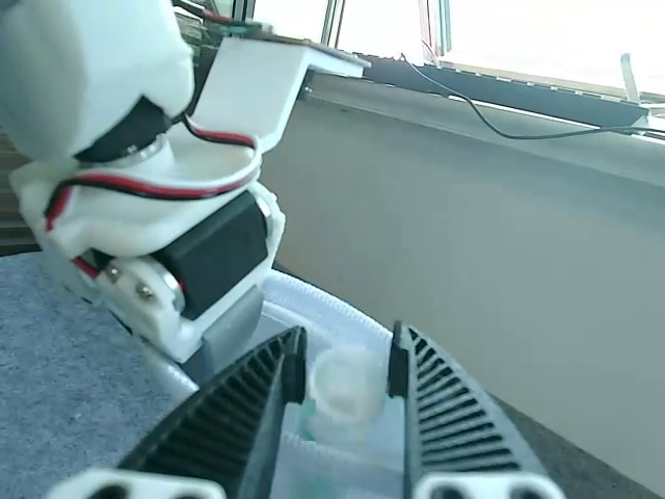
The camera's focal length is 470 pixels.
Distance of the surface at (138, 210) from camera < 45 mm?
no
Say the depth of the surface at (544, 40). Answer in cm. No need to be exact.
80 cm
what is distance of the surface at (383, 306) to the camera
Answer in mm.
549 mm
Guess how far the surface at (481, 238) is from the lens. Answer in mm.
458 mm
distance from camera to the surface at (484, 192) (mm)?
449 mm
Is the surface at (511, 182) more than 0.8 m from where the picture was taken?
no
